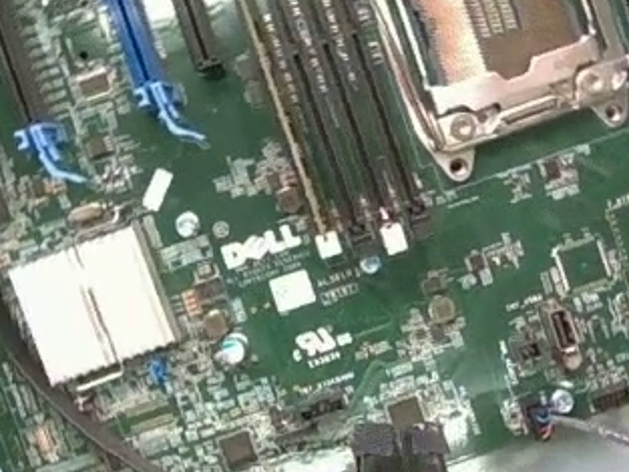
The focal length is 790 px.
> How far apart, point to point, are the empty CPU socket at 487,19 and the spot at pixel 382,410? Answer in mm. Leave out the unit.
138
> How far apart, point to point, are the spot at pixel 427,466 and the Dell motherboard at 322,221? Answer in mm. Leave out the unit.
135
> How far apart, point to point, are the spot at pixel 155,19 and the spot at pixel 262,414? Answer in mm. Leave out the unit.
139
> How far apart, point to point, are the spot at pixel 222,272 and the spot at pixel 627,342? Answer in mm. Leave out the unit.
142
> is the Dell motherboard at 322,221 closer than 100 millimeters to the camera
No
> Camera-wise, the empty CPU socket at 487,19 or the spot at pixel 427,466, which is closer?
spot at pixel 427,466
